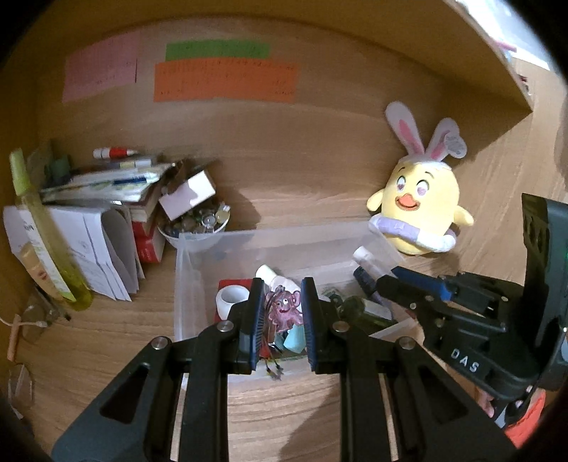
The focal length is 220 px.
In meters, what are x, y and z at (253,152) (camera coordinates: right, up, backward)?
(-0.047, 0.120, -0.322)

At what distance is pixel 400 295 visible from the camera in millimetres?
141

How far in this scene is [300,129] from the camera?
31.7 cm

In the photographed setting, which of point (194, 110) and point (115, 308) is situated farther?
point (194, 110)

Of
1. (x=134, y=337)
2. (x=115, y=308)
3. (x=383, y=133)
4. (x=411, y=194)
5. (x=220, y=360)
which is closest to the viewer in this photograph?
(x=220, y=360)

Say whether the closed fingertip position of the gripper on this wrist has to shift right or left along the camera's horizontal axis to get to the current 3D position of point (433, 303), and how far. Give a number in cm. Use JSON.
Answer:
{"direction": "right", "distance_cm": 9.8}

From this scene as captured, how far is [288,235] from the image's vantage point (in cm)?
26.8

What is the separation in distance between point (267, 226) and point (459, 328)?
352 mm

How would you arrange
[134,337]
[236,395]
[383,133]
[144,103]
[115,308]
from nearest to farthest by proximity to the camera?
1. [236,395]
2. [134,337]
3. [115,308]
4. [144,103]
5. [383,133]

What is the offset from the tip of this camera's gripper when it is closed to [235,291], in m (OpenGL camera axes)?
(-0.052, -0.032, -0.097)

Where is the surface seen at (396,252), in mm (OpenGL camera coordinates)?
(143, -29, -253)

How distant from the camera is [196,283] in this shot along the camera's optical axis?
0.252m

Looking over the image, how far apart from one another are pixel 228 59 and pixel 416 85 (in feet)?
1.119

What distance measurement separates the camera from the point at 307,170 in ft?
1.191

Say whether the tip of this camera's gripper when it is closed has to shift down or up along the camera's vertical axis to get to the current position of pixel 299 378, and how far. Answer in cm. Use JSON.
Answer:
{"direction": "down", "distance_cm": 11.8}

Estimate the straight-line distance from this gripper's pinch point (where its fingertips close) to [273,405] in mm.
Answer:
137

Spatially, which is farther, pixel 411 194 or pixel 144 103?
pixel 411 194

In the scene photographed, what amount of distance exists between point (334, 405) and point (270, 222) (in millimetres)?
317

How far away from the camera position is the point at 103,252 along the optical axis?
0.168m

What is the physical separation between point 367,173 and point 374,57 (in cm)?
22.8

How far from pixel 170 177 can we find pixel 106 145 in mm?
142

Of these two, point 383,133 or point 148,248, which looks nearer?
point 148,248

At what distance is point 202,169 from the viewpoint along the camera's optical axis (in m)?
0.259

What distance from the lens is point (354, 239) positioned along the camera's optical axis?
31.3 centimetres

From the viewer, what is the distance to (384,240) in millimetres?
274

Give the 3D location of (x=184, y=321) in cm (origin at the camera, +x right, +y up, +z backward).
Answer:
(-8.1, -7.4, -15.4)

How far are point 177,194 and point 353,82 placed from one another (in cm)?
31.7
